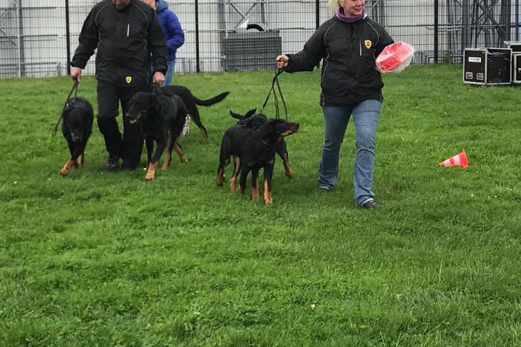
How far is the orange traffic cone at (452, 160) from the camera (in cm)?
792.2
